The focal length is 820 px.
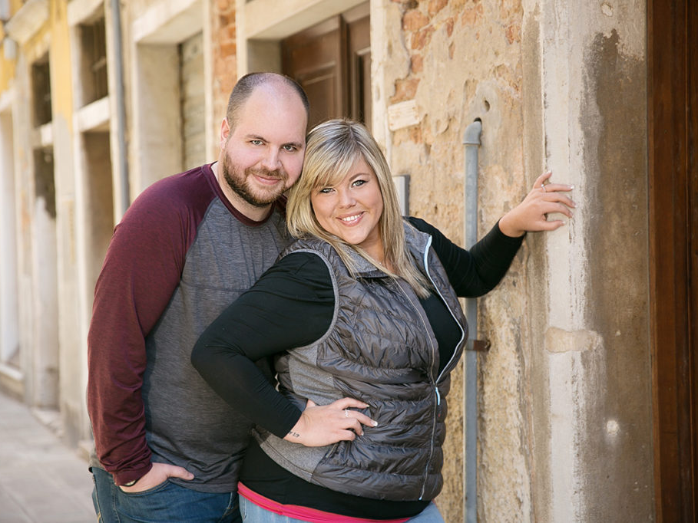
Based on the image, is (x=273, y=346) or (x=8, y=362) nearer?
(x=273, y=346)

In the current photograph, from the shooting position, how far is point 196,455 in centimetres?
232

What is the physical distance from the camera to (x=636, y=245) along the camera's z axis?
261cm

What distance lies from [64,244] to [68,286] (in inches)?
16.9

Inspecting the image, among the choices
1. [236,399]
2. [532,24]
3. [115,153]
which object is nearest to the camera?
[236,399]

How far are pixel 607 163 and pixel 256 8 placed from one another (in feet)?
9.58

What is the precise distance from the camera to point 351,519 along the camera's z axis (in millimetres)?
2123

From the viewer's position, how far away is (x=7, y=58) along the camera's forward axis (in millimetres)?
10449

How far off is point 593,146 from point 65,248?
6.84m

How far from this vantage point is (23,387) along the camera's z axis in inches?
407

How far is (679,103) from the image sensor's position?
2.56 meters

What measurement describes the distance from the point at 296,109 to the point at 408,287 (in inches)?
23.0

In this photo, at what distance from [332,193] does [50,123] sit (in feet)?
27.1

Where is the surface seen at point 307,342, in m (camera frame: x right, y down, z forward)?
(-0.11, 0.21, 2.10)

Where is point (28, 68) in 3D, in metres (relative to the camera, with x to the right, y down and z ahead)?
(-3.83, -2.30, 9.87)

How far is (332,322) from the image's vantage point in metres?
2.08

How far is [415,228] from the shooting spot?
8.25ft

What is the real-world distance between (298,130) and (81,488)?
516 cm

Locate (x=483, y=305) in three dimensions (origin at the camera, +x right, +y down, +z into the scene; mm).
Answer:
(483, 159, 2958)

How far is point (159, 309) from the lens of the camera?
2.21 m

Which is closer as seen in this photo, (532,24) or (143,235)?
(143,235)

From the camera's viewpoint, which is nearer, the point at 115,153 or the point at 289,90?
the point at 289,90

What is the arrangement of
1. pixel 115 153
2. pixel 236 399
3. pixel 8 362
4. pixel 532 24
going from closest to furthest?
pixel 236 399, pixel 532 24, pixel 115 153, pixel 8 362
